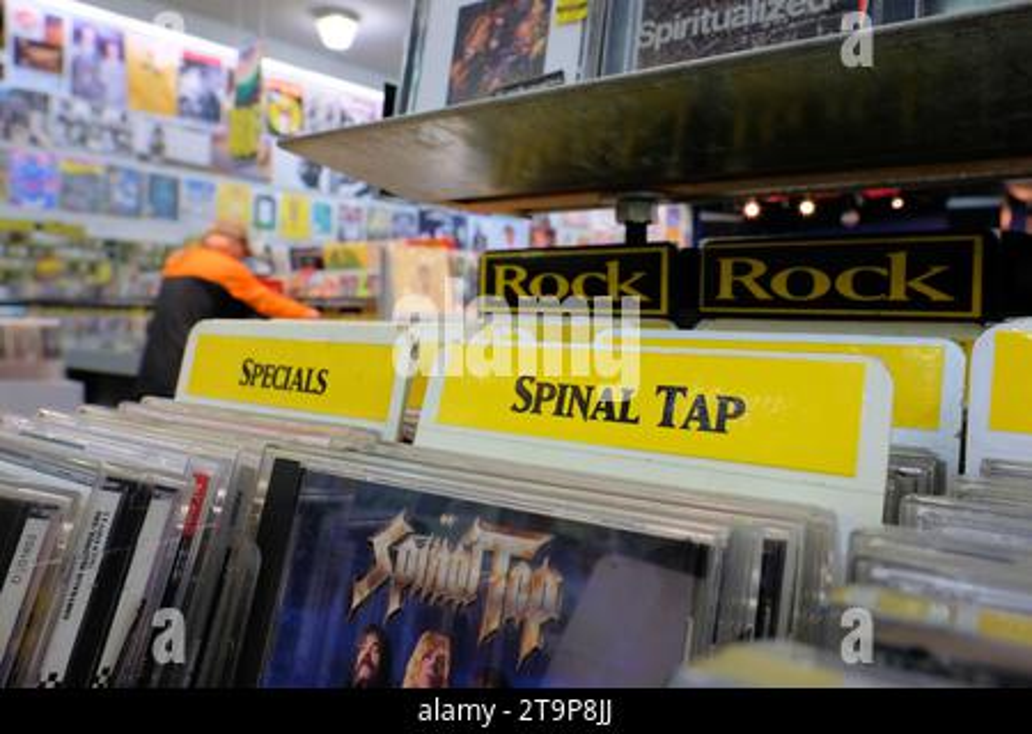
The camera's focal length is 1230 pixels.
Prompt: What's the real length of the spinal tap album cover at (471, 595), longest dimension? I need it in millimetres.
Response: 116 mm

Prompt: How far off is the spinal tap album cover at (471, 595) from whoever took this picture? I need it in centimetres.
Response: 34.8 cm

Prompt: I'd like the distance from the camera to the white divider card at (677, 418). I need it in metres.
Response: 0.388 m

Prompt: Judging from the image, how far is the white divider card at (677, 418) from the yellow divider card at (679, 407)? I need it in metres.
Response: 0.004 m

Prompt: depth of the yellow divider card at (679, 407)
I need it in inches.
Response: 15.4 in

